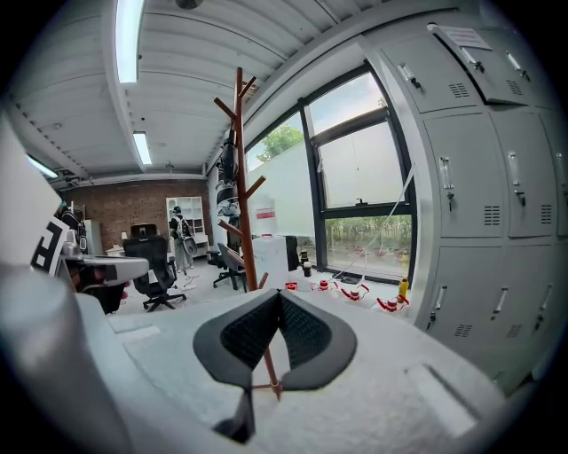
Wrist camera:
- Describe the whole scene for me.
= The camera looks past a dark gripper into a bright room with a white corrugated ceiling and strip lights. A brown coat stand rises in the middle, with black office chairs and a brick wall behind it on the left. On the right are a large black-framed window with greenery outside and a bank of grey lockers.
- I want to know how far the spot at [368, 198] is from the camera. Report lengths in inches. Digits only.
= 42.4
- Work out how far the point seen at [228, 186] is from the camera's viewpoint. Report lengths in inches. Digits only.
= 12.8
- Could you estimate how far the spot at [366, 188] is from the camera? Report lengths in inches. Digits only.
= 42.3
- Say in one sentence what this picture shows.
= A wide-angle view of an office or workshop room with a brown wooden coat stand in the middle, grey lockers on the right, and a dark gripper in the foreground.
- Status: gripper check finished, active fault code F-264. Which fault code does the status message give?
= The fault code is F-264.
